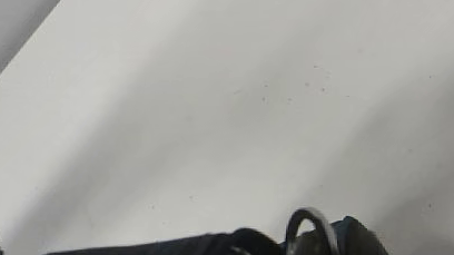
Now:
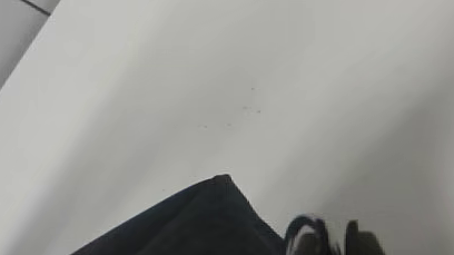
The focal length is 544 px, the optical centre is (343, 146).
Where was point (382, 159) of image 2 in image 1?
[449, 143]
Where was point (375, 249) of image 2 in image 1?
on the gripper
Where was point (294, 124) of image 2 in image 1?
[354, 100]
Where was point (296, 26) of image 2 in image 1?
[358, 3]
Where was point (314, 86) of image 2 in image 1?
[377, 65]
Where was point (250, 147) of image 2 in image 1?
[305, 119]
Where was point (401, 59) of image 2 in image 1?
out of view
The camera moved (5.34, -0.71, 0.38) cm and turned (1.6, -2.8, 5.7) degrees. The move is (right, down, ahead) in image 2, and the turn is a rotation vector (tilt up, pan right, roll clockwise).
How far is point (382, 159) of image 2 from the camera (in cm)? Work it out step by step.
Same point in image 1: (449, 143)
Lens distortion: small
Without the rotation = (449, 143) rotated by (-1.6, 2.8, -5.7) degrees = (477, 146)
Disparity in x = 477 - 382 = 95 px
Pixels from centre = 477 - 343 = 134 px
Depth = (focal length * move right - pixels from centre * move ahead) / disparity = (544 * 5.34 - 134 * 0.38) / 95 = (2904.96 - 50.92) / 95 = 2854.04 / 95 = 30.0 cm
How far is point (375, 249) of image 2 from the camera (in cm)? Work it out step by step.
Same point in image 1: it moves with the camera, so can't triangulate
Depth ≈ 10.6 cm
